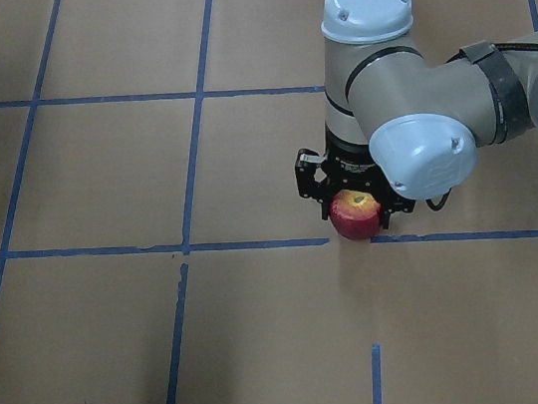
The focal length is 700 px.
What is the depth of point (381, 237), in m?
0.879
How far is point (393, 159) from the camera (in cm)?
54.1
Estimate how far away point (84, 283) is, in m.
0.879
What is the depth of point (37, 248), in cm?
90.6
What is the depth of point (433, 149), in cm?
52.5
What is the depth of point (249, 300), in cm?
86.3
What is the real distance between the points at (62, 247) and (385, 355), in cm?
44.4
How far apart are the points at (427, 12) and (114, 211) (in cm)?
53.4
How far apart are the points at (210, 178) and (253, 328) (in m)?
0.226
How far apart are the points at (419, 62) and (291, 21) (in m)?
0.528
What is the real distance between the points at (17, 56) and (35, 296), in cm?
40.0
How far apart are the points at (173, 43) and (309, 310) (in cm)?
47.6
